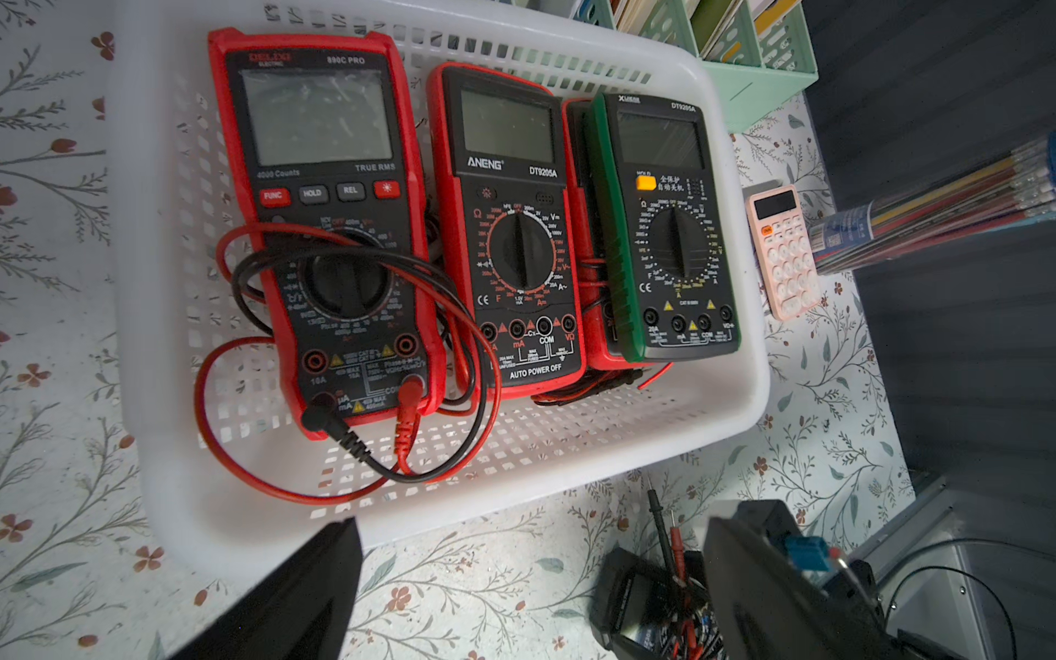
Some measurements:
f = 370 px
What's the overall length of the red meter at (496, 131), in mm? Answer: 185 millimetres.
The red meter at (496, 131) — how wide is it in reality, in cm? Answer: 8.1 centimetres.
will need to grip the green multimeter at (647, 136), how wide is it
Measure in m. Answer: 0.081 metres.
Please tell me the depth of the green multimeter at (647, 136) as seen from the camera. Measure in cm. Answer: 24.8 centimetres.
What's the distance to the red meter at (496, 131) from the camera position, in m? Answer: 0.222 metres.
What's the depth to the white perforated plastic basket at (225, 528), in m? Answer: 0.151 metres.
